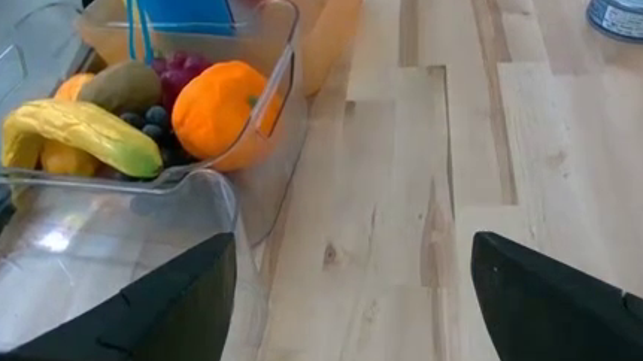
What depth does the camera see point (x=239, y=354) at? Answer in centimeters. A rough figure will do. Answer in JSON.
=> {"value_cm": 29}
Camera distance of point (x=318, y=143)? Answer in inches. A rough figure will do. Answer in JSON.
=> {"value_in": 16}
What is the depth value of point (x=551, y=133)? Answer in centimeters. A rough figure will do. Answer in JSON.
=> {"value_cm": 37}
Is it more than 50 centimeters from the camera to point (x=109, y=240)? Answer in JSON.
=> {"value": false}
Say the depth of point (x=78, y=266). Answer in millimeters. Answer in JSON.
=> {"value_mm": 355}
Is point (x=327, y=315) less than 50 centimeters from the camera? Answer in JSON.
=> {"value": true}
